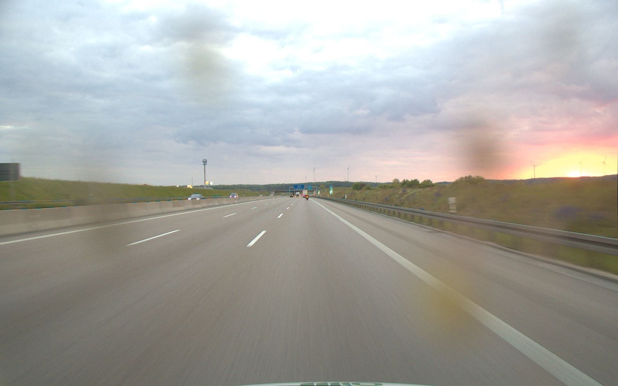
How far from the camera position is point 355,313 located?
6607mm

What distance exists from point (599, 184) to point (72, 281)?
1675 centimetres

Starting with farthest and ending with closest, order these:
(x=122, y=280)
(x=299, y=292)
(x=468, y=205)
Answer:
(x=468, y=205) → (x=122, y=280) → (x=299, y=292)

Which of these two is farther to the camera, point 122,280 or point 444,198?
point 444,198

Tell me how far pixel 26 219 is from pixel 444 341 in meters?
17.8

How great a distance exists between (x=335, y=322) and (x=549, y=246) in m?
8.96

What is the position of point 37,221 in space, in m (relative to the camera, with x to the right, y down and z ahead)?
(-10.41, 1.13, 19.58)

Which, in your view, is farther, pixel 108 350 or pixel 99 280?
pixel 99 280

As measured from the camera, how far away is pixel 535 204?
20.1m

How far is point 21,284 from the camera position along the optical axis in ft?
28.1

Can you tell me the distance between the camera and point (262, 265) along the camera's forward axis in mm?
11037

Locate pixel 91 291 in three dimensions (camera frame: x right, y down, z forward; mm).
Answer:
(-3446, 1506, 8038)

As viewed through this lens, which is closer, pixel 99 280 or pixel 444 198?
pixel 99 280

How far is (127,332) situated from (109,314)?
101cm

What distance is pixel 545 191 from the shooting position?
2097 centimetres

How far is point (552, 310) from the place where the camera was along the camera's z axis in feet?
22.5

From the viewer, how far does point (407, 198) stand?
45229mm

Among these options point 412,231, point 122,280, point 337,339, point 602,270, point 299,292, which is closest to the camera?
point 337,339

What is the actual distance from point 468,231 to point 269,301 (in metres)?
13.6

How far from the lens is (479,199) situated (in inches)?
1069

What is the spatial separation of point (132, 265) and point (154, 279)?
206 cm

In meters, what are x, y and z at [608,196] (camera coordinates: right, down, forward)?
(9.25, 0.20, 16.32)

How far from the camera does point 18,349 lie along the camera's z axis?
5.10m
